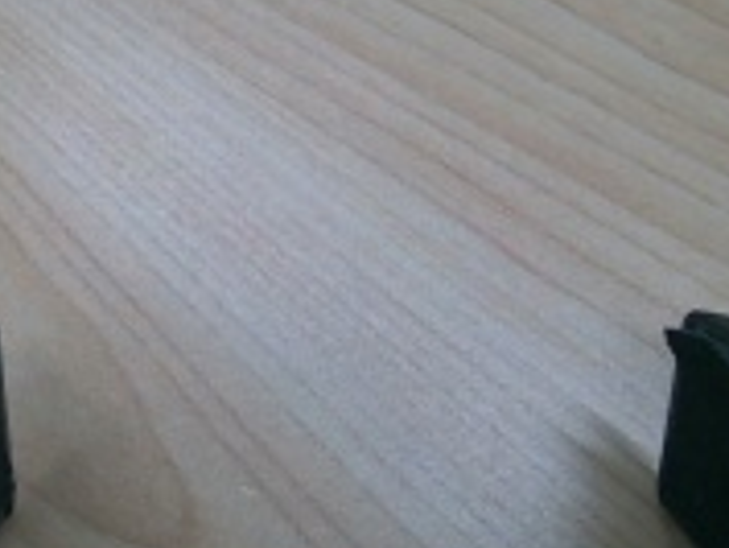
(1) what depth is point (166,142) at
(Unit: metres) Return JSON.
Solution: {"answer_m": 0.127}
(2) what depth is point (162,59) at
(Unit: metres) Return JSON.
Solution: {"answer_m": 0.134}
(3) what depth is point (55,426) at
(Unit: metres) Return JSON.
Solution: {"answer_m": 0.103}
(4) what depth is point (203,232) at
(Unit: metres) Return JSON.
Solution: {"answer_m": 0.119}
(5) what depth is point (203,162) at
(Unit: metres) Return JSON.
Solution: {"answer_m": 0.125}
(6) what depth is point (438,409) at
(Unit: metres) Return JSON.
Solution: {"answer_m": 0.110}
